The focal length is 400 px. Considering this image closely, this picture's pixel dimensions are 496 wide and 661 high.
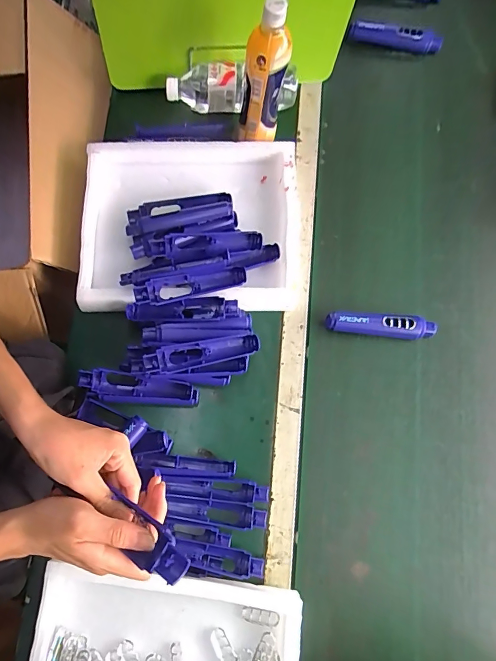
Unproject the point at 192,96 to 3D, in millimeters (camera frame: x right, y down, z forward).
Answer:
(-113, -427, 844)

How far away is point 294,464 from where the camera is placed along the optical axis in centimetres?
60.8

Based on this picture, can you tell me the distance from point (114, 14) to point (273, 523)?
870mm

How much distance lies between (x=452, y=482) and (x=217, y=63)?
811 mm

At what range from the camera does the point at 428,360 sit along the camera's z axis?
69.7 cm

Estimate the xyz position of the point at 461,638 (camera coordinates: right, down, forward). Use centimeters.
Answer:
(29.9, 43.5, 53.3)

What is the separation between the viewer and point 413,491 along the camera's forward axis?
61.4 cm

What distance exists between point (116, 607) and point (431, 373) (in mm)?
606

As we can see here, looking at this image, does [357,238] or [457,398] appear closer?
[457,398]

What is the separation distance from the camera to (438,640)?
0.527 metres

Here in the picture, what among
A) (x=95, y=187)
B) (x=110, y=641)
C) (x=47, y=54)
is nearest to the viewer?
(x=110, y=641)

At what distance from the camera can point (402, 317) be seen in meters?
0.697

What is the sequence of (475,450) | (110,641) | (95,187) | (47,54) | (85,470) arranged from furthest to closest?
(47,54) > (95,187) > (475,450) > (110,641) > (85,470)

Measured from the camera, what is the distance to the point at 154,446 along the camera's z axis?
0.573m

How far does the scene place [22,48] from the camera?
0.856 metres

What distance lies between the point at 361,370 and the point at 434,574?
32.0 cm

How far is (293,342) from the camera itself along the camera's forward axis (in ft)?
2.242

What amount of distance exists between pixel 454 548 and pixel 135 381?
54.3 cm

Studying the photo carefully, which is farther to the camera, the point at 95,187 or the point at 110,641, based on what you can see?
the point at 95,187

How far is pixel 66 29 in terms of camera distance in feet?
2.889

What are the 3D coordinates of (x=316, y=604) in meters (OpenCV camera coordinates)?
(0.102, 0.407, 0.542)

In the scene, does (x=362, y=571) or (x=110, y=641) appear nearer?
(x=110, y=641)

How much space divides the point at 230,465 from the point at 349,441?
0.645ft
